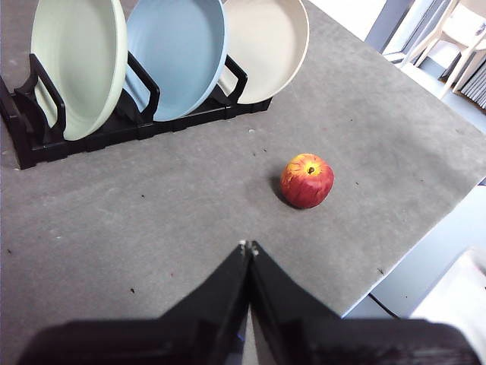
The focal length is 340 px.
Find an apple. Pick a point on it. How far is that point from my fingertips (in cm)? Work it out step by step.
Where the fingertips would meet: at (248, 252), depth ~ 13.3 cm
Apple: at (307, 180), depth ~ 45.8 cm
Ahead = object depth - fingertip depth = 45.8 - 13.3 = 32.5 cm
Right of the fingertips ~ 7.9 cm
Down from the fingertips ~ -3.0 cm
Straight-line distance = sqrt(ahead**2 + right**2 + down**2) = sqrt(32.5**2 + 7.9**2 + (-3.0)**2) = 33.6 cm
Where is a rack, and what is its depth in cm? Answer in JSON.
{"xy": [45, 140], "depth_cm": 41.1}
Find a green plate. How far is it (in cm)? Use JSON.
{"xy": [80, 62], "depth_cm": 42.8}
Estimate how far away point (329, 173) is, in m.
0.474
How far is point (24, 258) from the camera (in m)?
0.340
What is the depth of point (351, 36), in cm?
102.6
